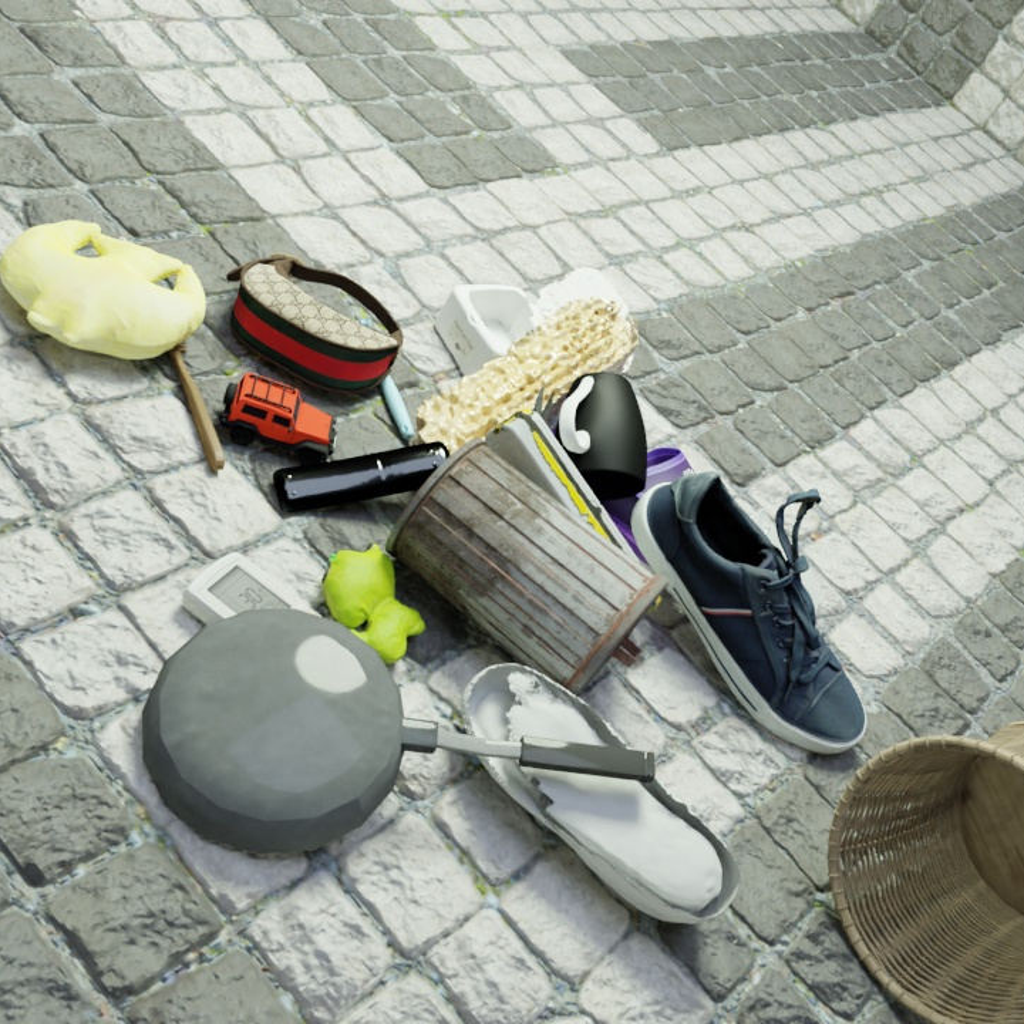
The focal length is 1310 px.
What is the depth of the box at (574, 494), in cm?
112.3
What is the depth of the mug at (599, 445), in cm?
115.9
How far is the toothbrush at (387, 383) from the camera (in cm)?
122.6
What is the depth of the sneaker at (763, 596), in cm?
114.3
